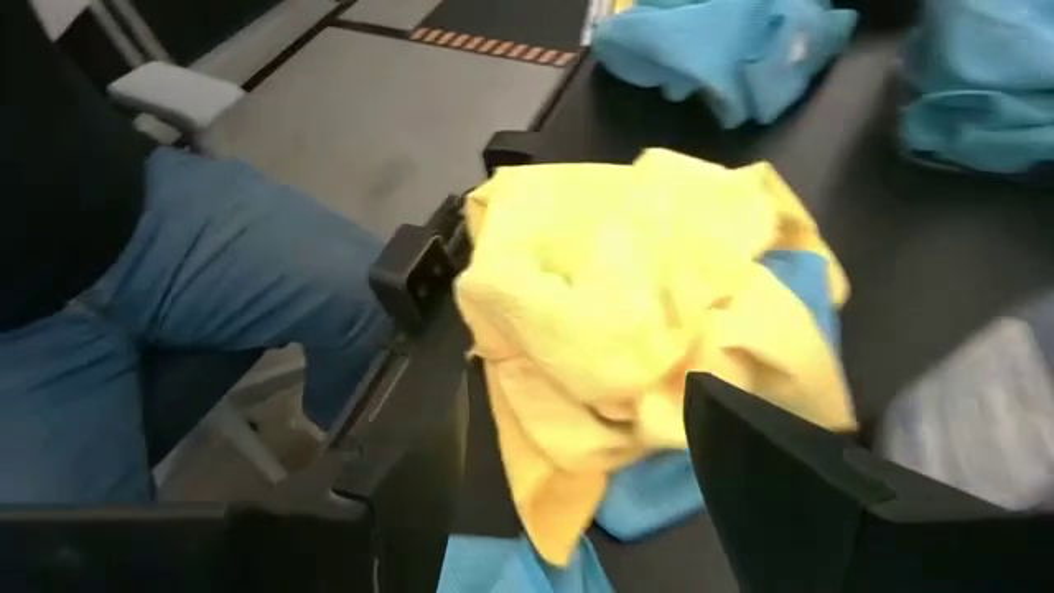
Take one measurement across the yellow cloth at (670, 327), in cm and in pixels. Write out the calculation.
Real size ≈ 22.2 cm
Edge pixels: (486, 380), (845, 278)
Apparent size = √((845 - 486)² + (380 - 278)²) = 373 px
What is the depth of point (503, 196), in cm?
34.8
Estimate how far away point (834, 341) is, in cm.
27.6
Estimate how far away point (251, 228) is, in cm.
69.1
